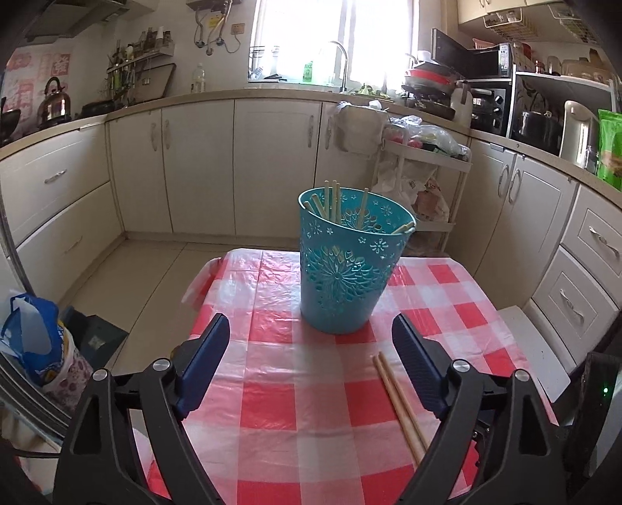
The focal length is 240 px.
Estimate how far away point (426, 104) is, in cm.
86.5
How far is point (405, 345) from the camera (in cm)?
9.9
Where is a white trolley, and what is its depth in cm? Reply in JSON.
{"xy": [428, 167], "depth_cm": 76.3}
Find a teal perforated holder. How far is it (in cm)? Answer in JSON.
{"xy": [346, 268], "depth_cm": 23.4}
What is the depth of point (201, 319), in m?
0.290
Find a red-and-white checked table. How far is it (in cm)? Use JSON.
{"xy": [296, 408], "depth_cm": 20.8}
